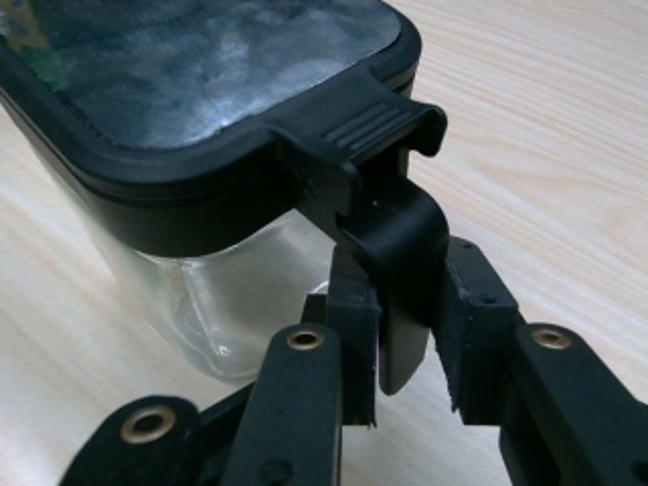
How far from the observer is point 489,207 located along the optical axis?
7.07 inches

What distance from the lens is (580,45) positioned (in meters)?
0.264

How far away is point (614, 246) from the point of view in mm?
168

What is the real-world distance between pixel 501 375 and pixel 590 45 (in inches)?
11.02

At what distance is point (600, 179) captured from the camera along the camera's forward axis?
0.628ft

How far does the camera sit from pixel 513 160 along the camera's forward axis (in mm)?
198

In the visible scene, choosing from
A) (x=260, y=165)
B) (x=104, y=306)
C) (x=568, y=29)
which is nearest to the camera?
(x=260, y=165)

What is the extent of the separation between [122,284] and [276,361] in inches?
4.30

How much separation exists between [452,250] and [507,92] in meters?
0.177

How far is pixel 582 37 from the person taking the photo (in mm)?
271

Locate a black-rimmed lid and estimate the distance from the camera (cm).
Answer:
(187, 69), 8.4 cm

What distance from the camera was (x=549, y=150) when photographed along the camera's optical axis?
20.2 centimetres

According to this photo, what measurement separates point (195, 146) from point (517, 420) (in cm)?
7.0

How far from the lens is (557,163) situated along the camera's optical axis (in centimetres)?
19.7

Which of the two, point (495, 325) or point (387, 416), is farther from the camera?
point (387, 416)

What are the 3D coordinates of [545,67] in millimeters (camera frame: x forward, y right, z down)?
(247, 131, -103)

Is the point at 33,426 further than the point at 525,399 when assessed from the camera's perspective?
Yes

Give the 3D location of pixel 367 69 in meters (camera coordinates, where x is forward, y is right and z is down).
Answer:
(0.084, 0.008, -0.033)
